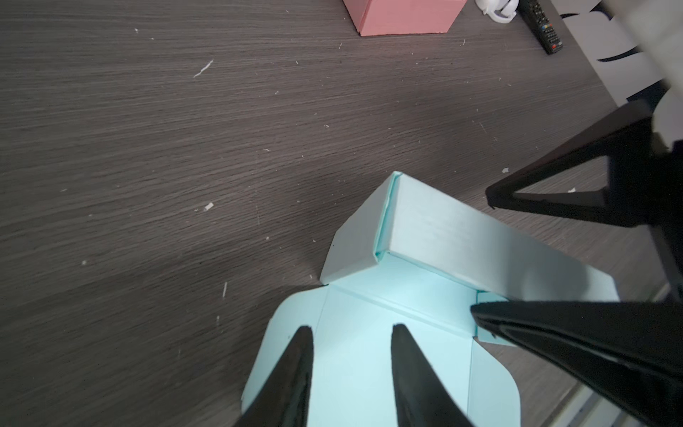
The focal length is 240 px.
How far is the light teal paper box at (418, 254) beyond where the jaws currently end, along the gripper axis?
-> 1.5 centimetres
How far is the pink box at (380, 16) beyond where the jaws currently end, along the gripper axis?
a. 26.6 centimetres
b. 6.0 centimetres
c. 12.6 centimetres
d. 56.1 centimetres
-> a. 26.6 centimetres
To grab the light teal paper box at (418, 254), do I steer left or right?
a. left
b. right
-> b. right
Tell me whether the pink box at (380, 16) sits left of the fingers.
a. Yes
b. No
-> b. No
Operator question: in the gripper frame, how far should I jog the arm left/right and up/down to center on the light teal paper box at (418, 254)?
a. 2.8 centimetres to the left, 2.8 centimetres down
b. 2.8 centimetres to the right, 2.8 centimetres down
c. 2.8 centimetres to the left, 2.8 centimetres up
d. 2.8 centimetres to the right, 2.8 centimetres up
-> d. 2.8 centimetres to the right, 2.8 centimetres up
